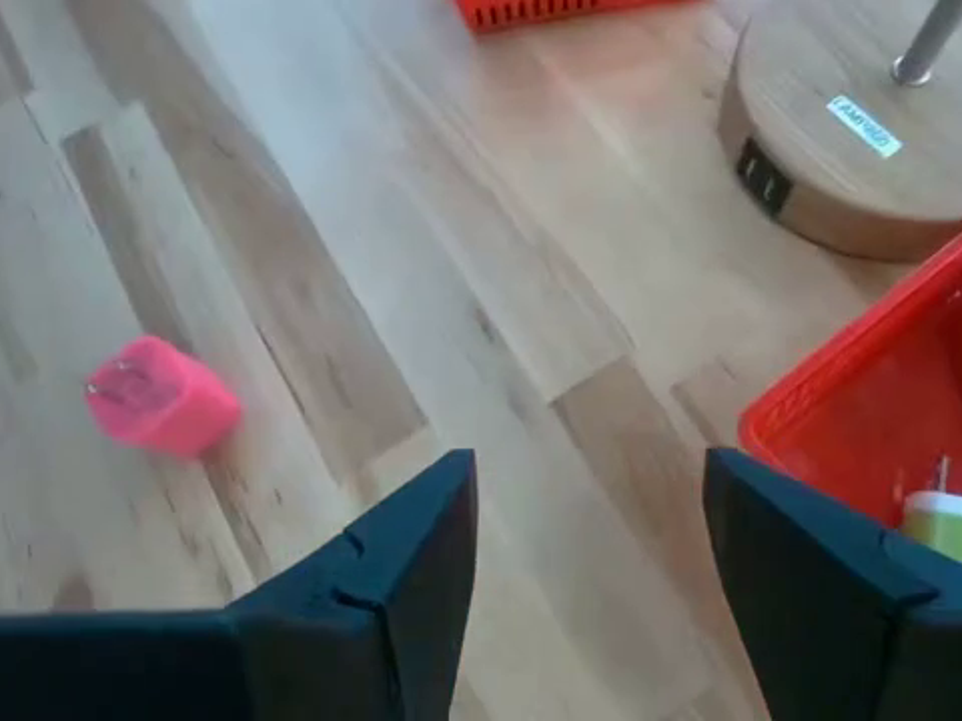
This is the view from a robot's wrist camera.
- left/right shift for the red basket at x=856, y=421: right by 111 mm
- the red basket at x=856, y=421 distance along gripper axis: 130 mm
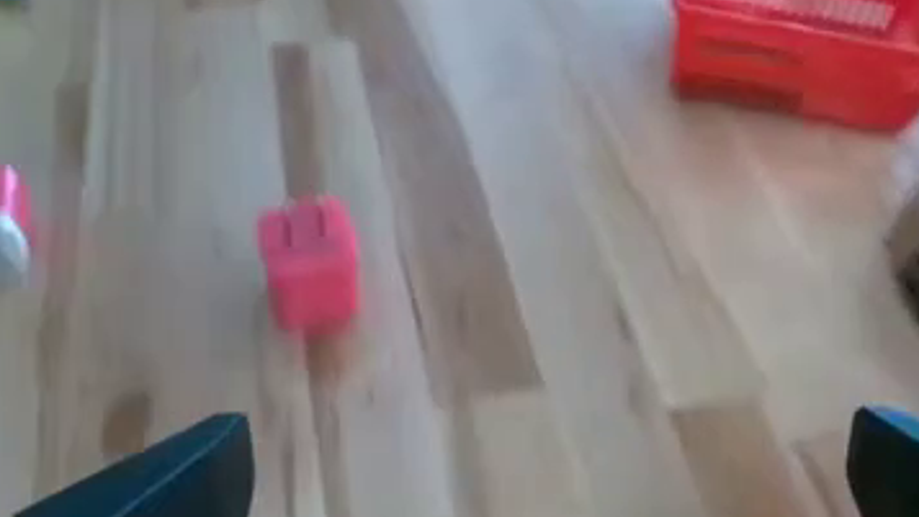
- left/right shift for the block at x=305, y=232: left by 80 mm
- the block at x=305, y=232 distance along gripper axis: 203 mm
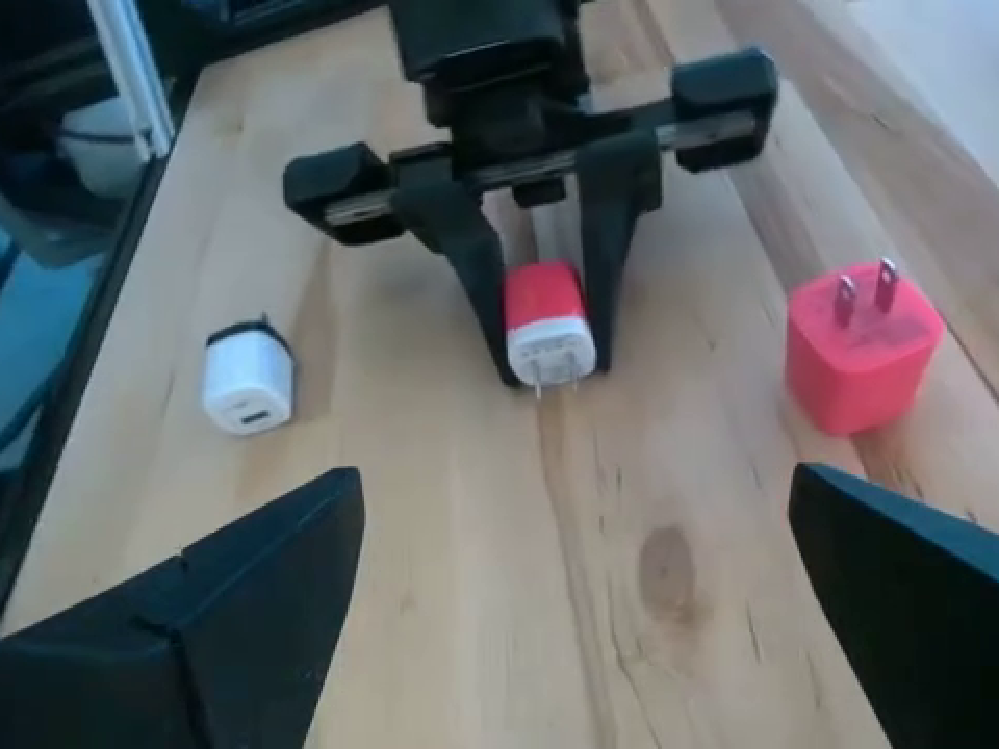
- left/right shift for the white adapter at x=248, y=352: left by 121 mm
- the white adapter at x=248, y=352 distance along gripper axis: 155 mm
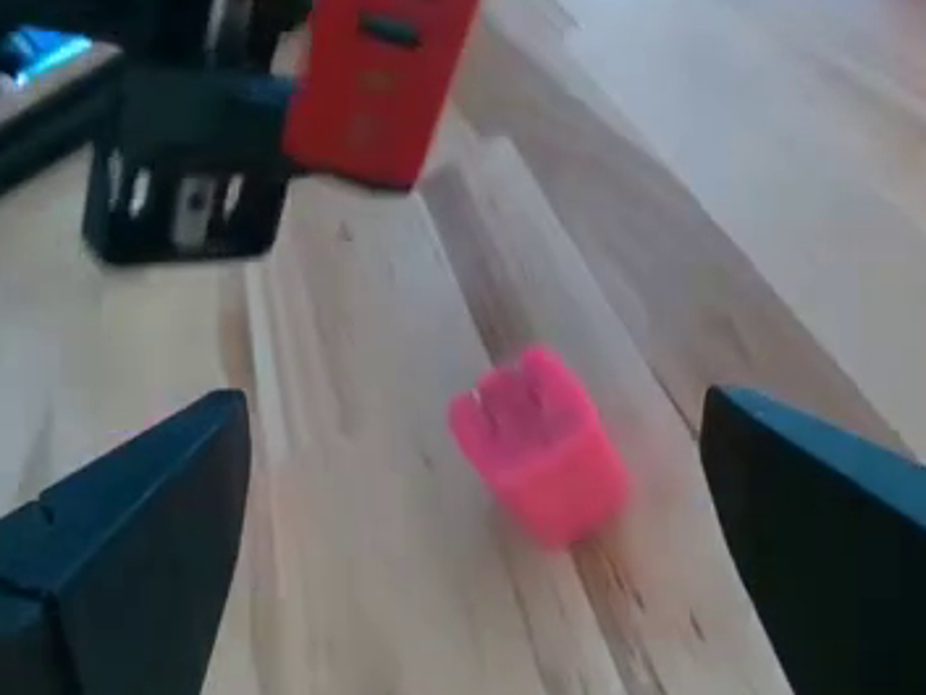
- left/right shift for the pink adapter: right by 18 mm
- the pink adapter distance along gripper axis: 91 mm
